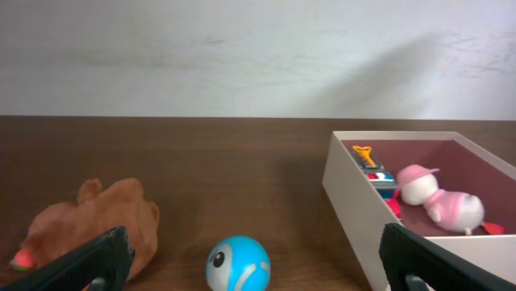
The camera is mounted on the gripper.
How far must the arm move sideways so the gripper is aligned with the blue ball?
1.6 cm to the left

How far must the arm move sideways so the gripper is aligned with the brown plush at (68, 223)?
16.9 cm to the left

How far ahead, along the approach direction, is the brown plush from the gripper fingers?
about 10.6 cm

In gripper-forward terms, how far away is the blue ball from the tips?
about 8.4 cm

